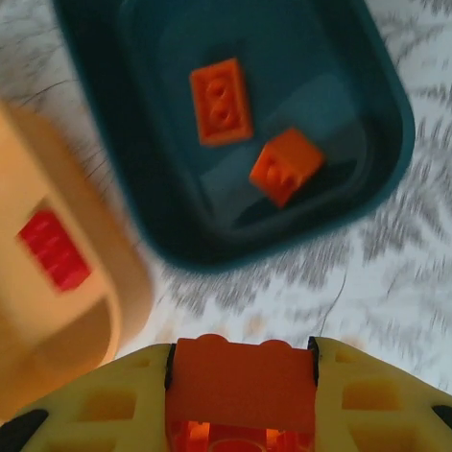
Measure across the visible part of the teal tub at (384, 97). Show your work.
True span ≈ 16.4 cm
Opposite edges: (104, 145), (382, 40)
Span in pixels = √((382 − 104)² + (145 − 40)²) = 297 px
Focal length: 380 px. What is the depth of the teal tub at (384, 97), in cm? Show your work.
Distance from the camera = focal length × true span ÷ span in pixels = 380 × 16.4 ÷ 297 = 21.0 cm
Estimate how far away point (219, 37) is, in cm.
27.0
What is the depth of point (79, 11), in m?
0.25
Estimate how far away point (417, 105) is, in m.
0.23
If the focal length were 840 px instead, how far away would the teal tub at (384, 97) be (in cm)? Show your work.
Distance from the camera = focal length × true span ÷ span in pixels = 840 × 16.4 ÷ 297 = 46.4 cm
